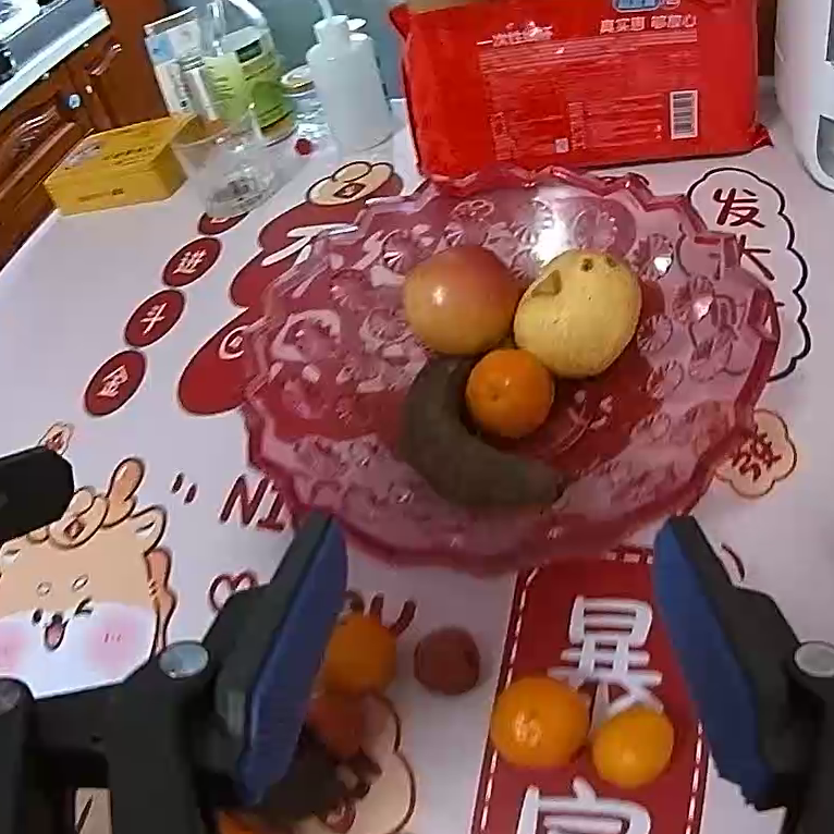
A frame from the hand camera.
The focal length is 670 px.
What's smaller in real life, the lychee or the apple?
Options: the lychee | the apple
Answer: the lychee
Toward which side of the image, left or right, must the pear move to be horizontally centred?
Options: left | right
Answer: left
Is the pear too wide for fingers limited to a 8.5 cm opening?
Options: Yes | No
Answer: No
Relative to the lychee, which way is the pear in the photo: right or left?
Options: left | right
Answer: right
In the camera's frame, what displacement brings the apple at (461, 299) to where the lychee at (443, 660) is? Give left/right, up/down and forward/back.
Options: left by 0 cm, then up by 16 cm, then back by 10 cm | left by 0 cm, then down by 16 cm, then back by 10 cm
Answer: left by 0 cm, then down by 16 cm, then back by 10 cm
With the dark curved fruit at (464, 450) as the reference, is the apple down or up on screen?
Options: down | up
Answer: up
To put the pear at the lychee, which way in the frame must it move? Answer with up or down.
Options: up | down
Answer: down
